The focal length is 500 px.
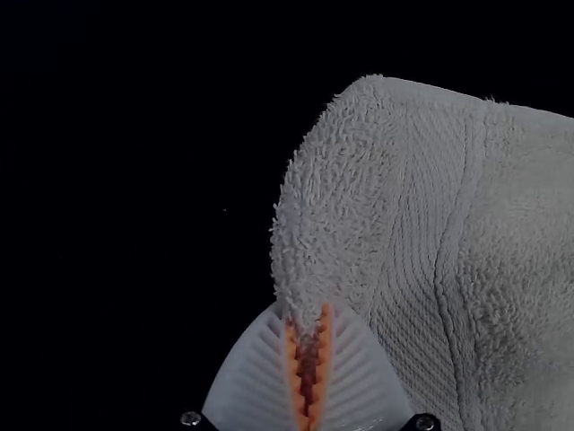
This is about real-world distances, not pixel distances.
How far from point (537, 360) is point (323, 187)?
0.092m

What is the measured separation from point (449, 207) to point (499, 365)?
0.056 m

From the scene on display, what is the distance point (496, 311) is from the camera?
0.149 m

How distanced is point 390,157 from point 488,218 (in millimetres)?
40

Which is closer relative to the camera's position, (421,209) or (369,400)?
(369,400)

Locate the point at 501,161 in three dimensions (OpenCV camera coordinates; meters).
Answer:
(0.068, -0.023, 0.167)

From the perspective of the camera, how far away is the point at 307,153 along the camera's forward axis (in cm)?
15.8

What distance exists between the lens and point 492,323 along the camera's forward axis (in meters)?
0.148

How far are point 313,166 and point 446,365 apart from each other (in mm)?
76

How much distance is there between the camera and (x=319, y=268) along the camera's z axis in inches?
5.56

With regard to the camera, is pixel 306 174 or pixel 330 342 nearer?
pixel 330 342

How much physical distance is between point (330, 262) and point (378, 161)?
0.038m

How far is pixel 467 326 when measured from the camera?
0.491ft

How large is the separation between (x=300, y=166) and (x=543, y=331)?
98mm

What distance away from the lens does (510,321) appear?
0.486 feet

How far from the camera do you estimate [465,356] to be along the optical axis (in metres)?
0.147

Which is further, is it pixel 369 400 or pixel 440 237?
pixel 440 237

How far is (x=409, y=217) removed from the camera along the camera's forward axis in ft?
0.516

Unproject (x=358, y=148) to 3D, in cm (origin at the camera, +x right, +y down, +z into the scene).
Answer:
(1.5, -2.4, 15.8)

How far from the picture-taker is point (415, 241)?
156 millimetres

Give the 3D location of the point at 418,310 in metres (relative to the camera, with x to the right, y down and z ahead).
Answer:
(0.033, 0.027, 0.151)
